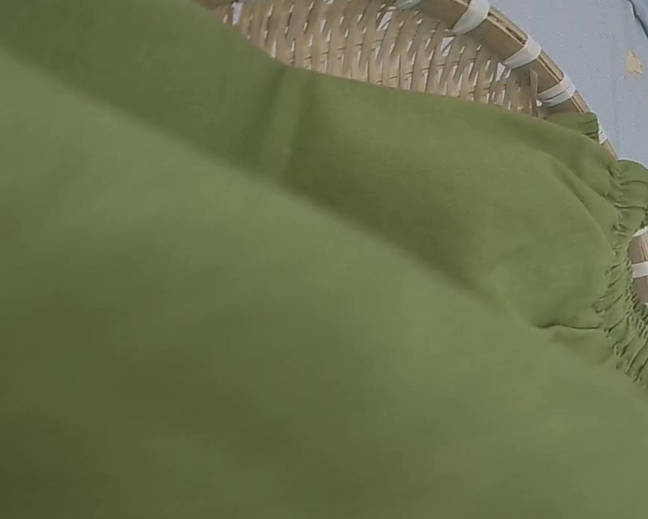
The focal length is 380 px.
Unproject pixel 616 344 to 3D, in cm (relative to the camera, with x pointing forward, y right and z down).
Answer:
(14.9, 13.7, 4.6)

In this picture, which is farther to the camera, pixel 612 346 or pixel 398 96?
pixel 612 346

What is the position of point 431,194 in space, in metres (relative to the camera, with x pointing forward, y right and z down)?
(0.106, 0.030, -0.018)

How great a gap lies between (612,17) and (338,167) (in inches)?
16.83

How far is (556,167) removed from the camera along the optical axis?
0.114 meters

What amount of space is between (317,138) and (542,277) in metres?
0.087

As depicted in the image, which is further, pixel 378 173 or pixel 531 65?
pixel 531 65

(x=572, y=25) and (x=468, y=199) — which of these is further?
(x=572, y=25)

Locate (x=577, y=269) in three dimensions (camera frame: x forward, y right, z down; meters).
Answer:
(0.118, 0.089, 0.006)

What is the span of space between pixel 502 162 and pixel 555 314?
60mm

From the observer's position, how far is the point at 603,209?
116 mm

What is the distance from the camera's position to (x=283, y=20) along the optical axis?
0.356ft

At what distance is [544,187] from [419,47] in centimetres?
6.9

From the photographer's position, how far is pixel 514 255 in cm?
11.2

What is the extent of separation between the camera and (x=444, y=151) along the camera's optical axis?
4.30 inches

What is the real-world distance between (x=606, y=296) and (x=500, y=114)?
0.102 metres

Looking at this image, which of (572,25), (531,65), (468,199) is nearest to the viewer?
(468,199)

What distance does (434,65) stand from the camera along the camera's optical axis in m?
0.129

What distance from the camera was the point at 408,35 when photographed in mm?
121

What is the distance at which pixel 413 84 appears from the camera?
0.131m

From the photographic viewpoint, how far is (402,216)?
107mm

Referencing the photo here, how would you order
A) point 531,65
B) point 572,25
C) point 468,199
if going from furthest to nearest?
point 572,25 > point 531,65 > point 468,199

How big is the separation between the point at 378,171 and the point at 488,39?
76 millimetres
